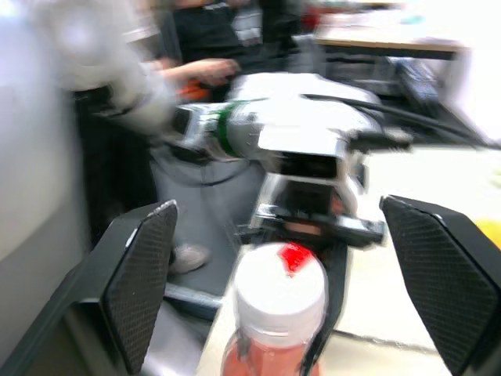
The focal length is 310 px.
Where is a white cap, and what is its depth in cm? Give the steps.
Pixel: (280, 301)
Opposite edges: (236, 295), (326, 295)
Size in pixels = 326 - 236 = 90 px
Physical size: about 3.3 cm
Distance from the camera = focal length * physical size / size in pixels = 310 * 3.3 / 90 = 11.4 cm
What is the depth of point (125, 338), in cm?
6.3
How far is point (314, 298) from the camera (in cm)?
10.8
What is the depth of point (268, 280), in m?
0.114
